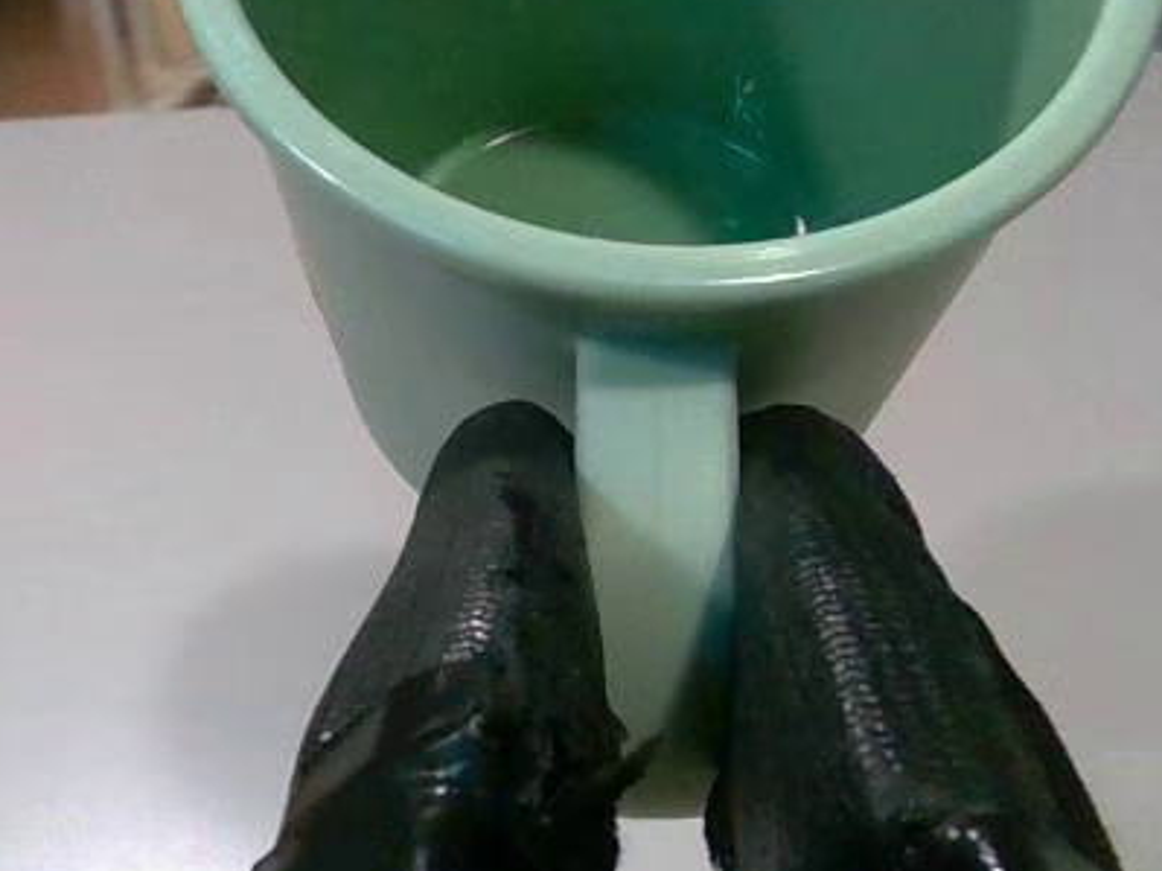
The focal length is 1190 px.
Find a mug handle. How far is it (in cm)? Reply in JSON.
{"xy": [656, 400], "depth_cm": 8.2}
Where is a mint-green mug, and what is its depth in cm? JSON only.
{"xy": [656, 21], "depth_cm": 16.2}
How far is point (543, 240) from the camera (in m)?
0.078
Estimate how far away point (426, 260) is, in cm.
8.2
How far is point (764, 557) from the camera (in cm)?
7.4
